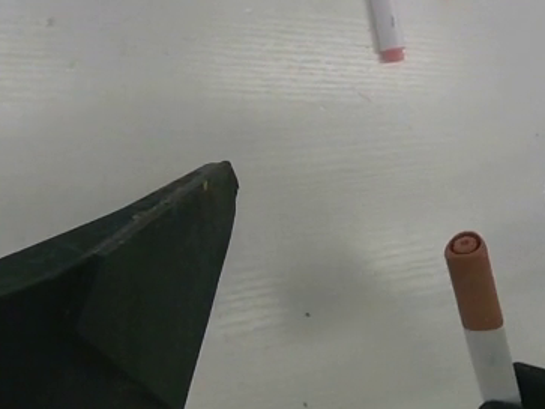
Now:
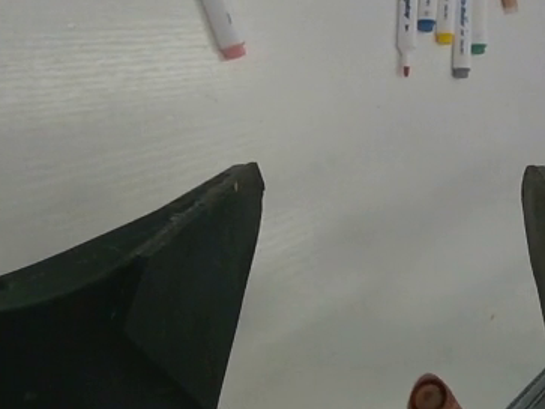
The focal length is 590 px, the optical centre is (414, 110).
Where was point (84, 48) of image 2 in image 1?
[256, 33]
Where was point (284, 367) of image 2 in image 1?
[388, 379]
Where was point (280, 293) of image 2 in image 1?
[397, 304]
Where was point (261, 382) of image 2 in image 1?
[362, 388]
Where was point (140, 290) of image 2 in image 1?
on the gripper
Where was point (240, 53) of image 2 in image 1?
[399, 57]
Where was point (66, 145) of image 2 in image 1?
[225, 118]
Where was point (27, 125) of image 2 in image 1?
[196, 94]
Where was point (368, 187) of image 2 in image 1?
[510, 216]
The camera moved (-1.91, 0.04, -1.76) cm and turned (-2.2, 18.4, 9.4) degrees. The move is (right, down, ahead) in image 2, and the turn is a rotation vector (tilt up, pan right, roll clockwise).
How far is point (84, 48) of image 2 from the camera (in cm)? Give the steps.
In image 1: (256, 33)
Lens distortion: small
With the camera's turn undone = (256, 33) rotated by (2.2, -18.4, -9.4) degrees = (9, 44)
Parallax in x = 9 - 84 = -75 px
Pixels from centre = 9 - 414 = -405 px
Depth = (focal length · move right - pixels from centre · move ahead) / parallax = (590 · (-1.91) - (-405) · (-1.76)) / (-75) = (-1126.9 - 712.8) / (-75) = -1839.7 / (-75) = 24.5 cm
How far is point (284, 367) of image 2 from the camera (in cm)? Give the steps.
In image 1: (388, 379)
Lens distortion: small
With the camera's turn undone = (388, 379) rotated by (2.2, -18.4, -9.4) degrees = (238, 383)
Parallax in x = 238 - 284 = -46 px
Pixels from centre = 238 - 414 = -176 px
Depth = (focal length · move right - pixels from centre · move ahead) / parallax = (590 · (-1.91) - (-176) · (-1.76)) / (-46) = (-1126.9 - 309.76) / (-46) = -1436.66 / (-46) = 31.2 cm
